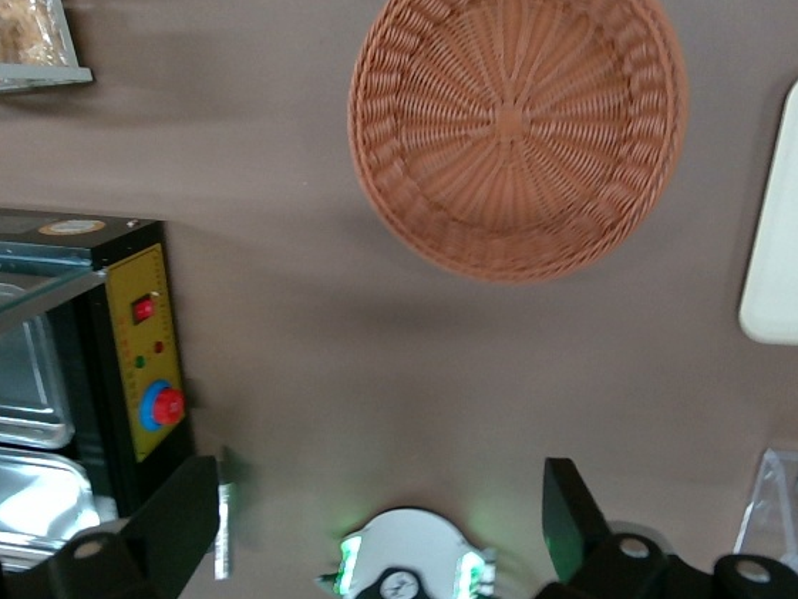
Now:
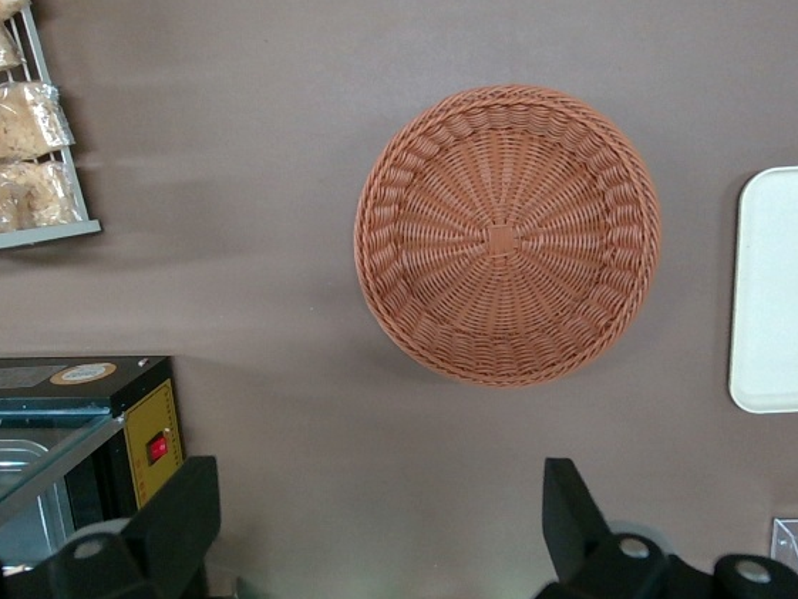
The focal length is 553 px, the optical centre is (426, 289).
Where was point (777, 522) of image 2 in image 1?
[768, 455]
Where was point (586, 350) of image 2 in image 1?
[586, 251]
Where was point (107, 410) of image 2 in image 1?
[88, 262]
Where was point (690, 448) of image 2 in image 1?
[687, 370]
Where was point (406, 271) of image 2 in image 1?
[404, 149]
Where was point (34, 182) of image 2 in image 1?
[19, 17]
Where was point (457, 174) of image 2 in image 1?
[467, 43]
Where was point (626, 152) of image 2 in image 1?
[658, 27]
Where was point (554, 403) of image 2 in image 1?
[548, 307]
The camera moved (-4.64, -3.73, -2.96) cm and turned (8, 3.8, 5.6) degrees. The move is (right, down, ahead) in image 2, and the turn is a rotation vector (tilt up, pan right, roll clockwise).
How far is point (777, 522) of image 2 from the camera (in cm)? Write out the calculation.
In image 1: (768, 455)
Lens distortion: small
Without the rotation = (768, 455) rotated by (-8, -3.8, -5.6) degrees = (752, 501)
Shift in x = 752 − 777 = -25 px
Pixels from centre = 752 − 426 = 326 px
Depth = (focal length × move right − pixels from centre × move ahead) / shift = (553 × (-4.64) − 326 × (-2.96)) / (-25) = (-2565.92 − (-964.96)) / (-25) = -1600.96 / (-25) = 64.0 cm
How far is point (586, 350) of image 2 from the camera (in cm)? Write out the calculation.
In image 1: (586, 251)
Lens distortion: small
Without the rotation = (586, 251) rotated by (-8, -3.8, -5.6) degrees = (546, 315)
Shift in x = 546 − 586 = -40 px
Pixels from centre = 546 − 426 = 120 px
Depth = (focal length × move right − pixels from centre × move ahead) / shift = (553 × (-4.64) − 120 × (-2.96)) / (-40) = (-2565.92 − (-355.2)) / (-40) = -2210.72 / (-40) = 55.3 cm
